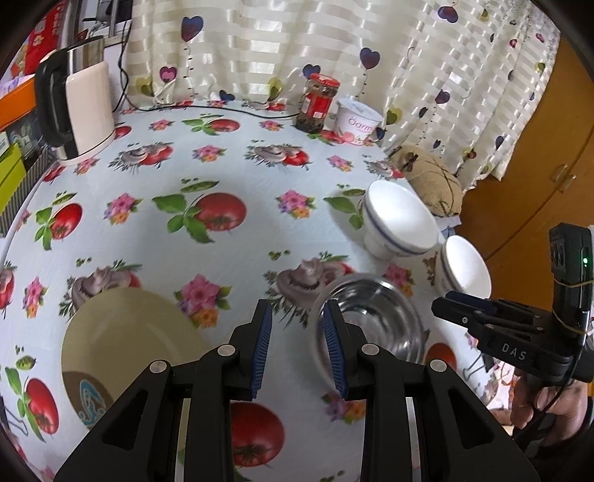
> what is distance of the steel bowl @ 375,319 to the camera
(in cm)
24.1
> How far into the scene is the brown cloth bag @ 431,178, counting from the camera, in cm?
59.0
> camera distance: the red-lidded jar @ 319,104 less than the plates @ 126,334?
No
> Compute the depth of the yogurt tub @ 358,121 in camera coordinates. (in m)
0.433
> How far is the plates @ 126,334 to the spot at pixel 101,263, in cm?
9.8
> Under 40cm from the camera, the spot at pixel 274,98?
No
